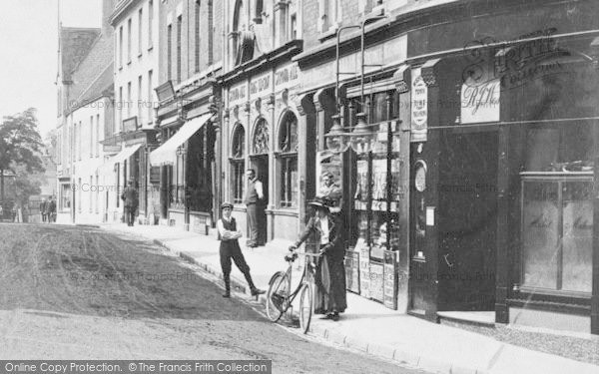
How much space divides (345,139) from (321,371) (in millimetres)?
6621

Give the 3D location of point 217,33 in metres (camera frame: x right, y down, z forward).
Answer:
(-2.57, -4.79, 25.17)

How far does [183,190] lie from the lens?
95.5ft

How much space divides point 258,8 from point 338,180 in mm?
8017

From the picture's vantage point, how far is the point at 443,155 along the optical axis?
36.0 ft

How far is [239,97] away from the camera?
2214 cm

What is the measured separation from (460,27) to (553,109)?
181 centimetres

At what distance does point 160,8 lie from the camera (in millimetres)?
32906

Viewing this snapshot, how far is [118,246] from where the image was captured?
72.1 feet

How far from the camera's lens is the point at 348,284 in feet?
44.8

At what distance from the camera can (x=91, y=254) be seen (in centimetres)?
1905

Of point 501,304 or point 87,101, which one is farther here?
point 87,101

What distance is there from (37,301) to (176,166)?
63.6 ft

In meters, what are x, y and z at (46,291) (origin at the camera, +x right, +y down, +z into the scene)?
(-3.88, 1.61, 12.38)

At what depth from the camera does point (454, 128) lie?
10.9m

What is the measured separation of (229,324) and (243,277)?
4.82 meters

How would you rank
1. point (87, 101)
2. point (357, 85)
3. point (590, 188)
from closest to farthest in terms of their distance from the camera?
point (590, 188) < point (357, 85) < point (87, 101)

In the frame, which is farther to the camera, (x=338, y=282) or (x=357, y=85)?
(x=357, y=85)

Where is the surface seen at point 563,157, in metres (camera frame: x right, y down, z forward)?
(3.07, -0.35, 9.40)

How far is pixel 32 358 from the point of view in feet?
23.6

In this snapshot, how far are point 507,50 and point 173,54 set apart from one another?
2314 centimetres

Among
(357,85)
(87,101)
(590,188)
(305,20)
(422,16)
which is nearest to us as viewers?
(590,188)
